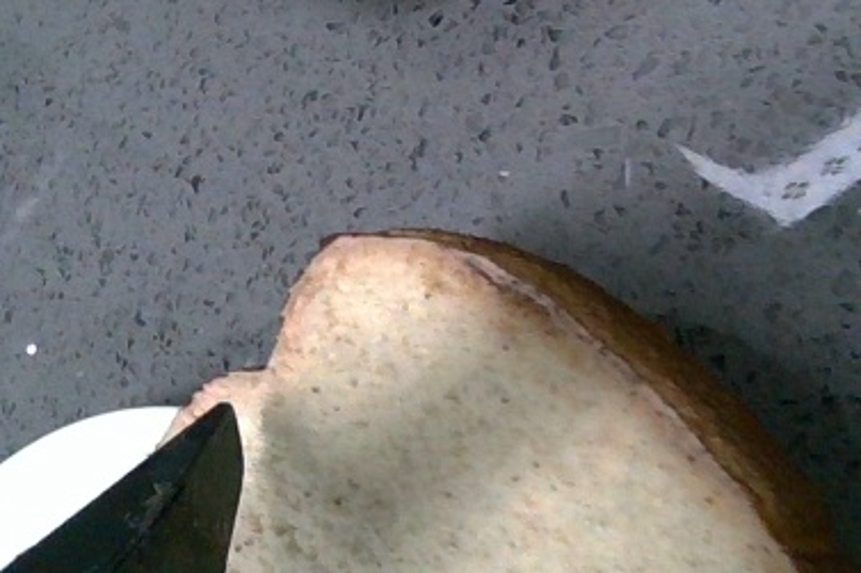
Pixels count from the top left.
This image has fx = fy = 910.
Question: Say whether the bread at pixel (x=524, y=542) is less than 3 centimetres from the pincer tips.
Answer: yep

